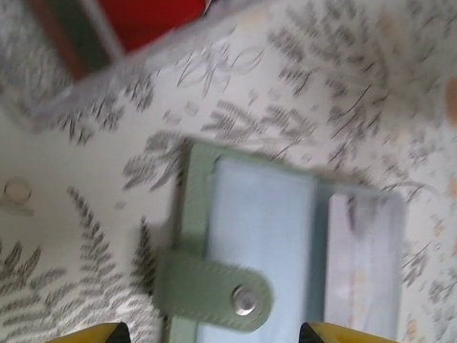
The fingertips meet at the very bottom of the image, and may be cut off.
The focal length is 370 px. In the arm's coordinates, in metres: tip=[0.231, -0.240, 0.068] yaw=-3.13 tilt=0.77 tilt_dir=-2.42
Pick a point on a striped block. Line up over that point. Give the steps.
Striped block: pixel (129, 11)
Spot straight below the gripper: (129, 300)
Error right in the picture ≈ -0.021 m
Error up in the picture ≈ 0.079 m
Picture right, in the arm's axes = (cos(yaw), sin(yaw)) = (cos(-3.13), sin(-3.13)) = (-1.000, -0.012)
Picture up, in the arm's axes = (-sin(yaw), cos(yaw)) = (0.012, -1.000)
Move = error right × picture right + error up × picture up = -0.021 × (-1.000, -0.012) + 0.079 × (0.012, -1.000) = (0.022, -0.079) m
Goal = tip + move = (0.231, -0.240) + (0.022, -0.079) = (0.253, -0.319) m
Length of the move = √(0.022² + (-0.079)²) = 0.082 m
Already lined up (within 0.02 m)? 0.082 ≥ 0.02, so no
